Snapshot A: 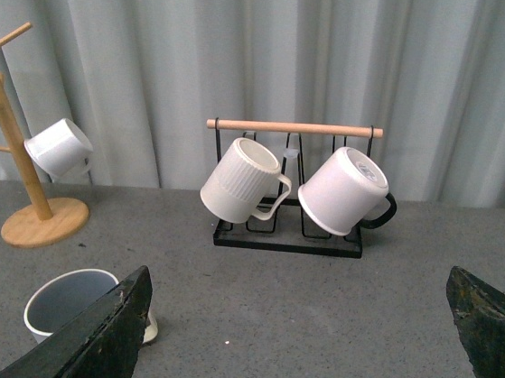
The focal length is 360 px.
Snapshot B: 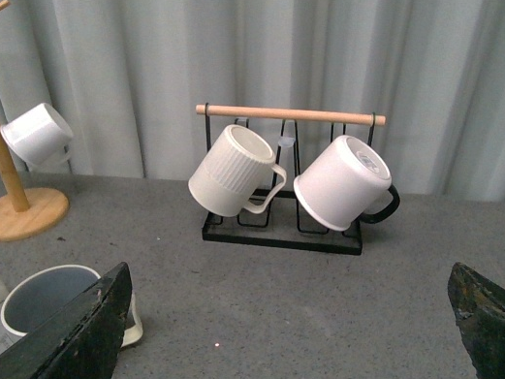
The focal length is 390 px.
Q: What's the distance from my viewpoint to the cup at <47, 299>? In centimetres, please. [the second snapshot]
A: 37.2
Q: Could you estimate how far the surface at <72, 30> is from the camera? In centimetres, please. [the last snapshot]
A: 55.7
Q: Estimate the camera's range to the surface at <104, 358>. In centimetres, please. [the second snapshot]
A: 8.4
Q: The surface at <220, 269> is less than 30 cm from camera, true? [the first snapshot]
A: nope
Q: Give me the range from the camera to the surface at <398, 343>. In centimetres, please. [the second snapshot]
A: 40.9
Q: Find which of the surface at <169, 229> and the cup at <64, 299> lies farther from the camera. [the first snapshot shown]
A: surface at <169, 229>
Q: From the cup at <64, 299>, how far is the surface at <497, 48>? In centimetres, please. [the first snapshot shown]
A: 69.1
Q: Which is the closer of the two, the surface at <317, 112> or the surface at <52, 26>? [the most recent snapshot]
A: surface at <317, 112>
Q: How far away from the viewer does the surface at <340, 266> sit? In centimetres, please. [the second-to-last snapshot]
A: 51.2
